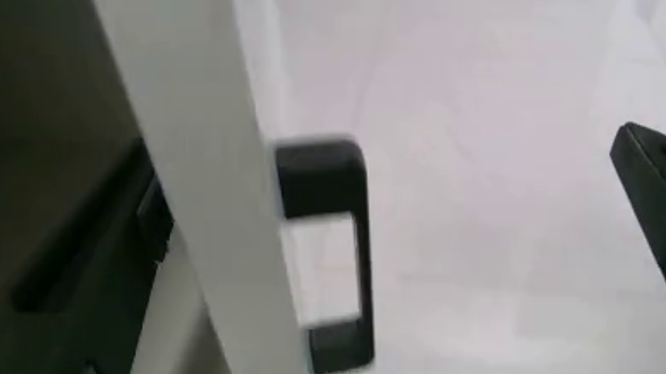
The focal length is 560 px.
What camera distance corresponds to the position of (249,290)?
0.306 feet

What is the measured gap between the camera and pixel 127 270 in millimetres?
99

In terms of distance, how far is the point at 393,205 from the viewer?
2.645 ft

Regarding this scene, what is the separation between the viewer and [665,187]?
0.103m

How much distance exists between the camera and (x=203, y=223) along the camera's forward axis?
83 millimetres

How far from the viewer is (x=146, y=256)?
106 mm

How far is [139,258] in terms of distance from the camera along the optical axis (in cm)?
10.3
